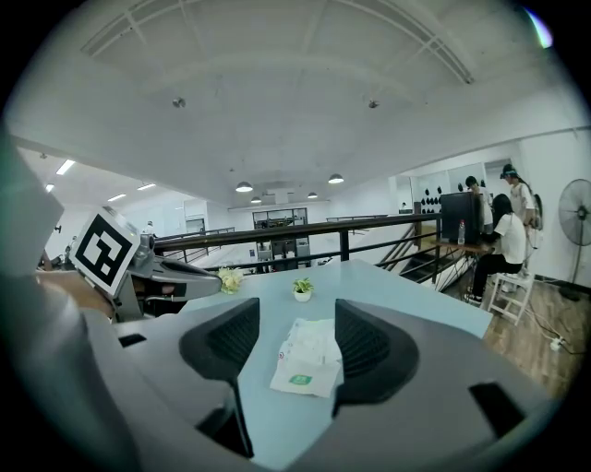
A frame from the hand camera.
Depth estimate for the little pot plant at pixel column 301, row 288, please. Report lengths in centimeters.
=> about 47.3 centimeters
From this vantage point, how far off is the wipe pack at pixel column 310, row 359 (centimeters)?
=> about 20.4 centimeters
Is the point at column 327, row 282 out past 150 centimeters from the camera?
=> no
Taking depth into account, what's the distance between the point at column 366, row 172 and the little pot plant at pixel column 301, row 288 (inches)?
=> about 193.2 inches
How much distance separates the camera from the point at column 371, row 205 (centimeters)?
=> about 453.7 centimeters
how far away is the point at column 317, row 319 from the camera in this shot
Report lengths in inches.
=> about 14.7 inches
